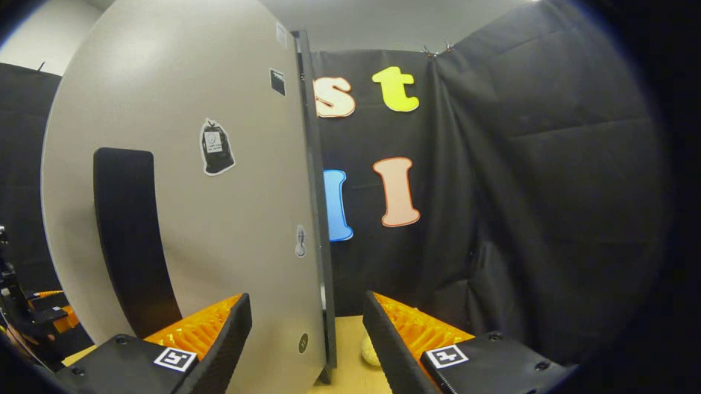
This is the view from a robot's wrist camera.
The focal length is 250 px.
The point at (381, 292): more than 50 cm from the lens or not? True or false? True
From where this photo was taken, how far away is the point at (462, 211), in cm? Approx. 84.6 cm
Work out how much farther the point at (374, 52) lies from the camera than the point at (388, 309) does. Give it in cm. Approx. 78.0 cm
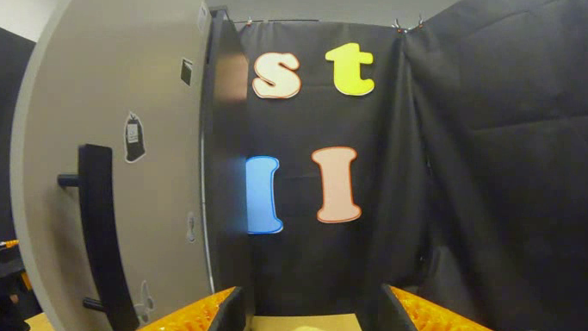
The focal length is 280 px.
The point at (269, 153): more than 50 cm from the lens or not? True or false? True
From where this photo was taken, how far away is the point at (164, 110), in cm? Approx. 28.7 cm
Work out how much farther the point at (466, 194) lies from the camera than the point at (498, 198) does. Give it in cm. Approx. 11.1 cm
